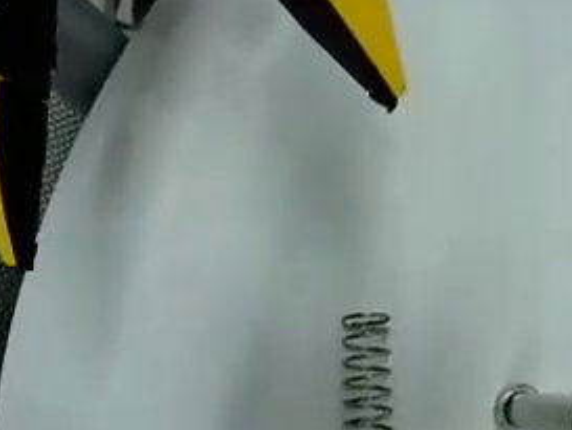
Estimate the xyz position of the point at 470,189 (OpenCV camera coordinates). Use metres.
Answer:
(0.064, -0.010, 0.147)

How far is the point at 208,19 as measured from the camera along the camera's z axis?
0.670 feet

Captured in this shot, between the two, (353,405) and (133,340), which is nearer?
(353,405)

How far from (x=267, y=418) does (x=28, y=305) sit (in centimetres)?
11.4

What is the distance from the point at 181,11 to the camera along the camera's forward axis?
0.695ft

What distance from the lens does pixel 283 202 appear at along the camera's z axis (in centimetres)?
15.7

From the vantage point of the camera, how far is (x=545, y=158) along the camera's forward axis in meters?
0.15

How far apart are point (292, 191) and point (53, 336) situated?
4.37 inches

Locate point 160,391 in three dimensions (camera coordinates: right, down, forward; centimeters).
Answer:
(-4.5, 5.9, 14.0)

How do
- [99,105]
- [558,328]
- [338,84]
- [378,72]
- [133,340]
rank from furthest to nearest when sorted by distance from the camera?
[99,105] > [338,84] > [133,340] > [558,328] > [378,72]

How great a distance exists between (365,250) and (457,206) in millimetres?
36

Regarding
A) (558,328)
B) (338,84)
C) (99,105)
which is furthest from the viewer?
(99,105)

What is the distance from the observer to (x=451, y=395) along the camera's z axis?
0.12m

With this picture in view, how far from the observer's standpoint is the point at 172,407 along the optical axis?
0.448ft

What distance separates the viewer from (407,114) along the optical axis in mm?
163

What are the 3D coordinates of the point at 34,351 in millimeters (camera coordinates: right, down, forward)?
(-106, 52, 156)

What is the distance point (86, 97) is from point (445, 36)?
0.17 metres

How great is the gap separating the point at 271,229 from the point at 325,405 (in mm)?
62

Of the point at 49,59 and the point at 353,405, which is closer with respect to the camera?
the point at 49,59

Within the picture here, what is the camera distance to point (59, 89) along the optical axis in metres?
0.20

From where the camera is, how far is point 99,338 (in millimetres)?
151

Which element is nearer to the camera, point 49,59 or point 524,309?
point 49,59

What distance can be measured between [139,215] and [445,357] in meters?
0.12
